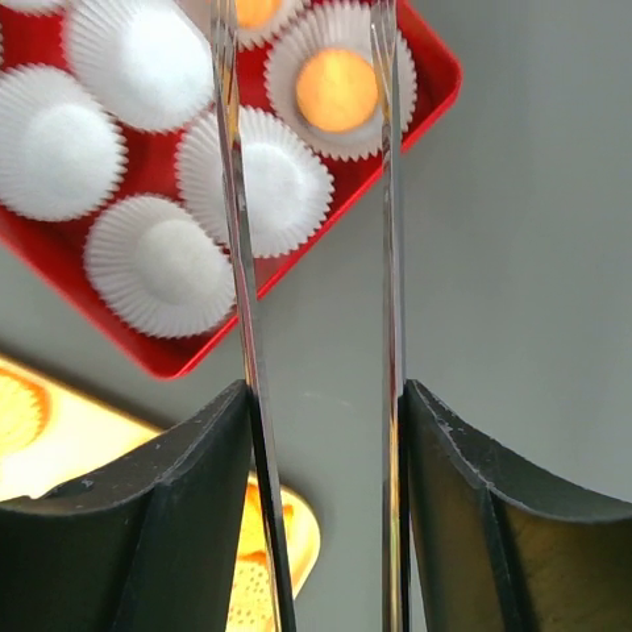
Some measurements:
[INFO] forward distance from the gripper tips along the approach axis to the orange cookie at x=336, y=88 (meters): 0.183
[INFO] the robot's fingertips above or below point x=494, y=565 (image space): above
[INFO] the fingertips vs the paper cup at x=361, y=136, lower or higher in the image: lower
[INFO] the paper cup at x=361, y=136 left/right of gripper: right
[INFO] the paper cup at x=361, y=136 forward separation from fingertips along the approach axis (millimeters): 162
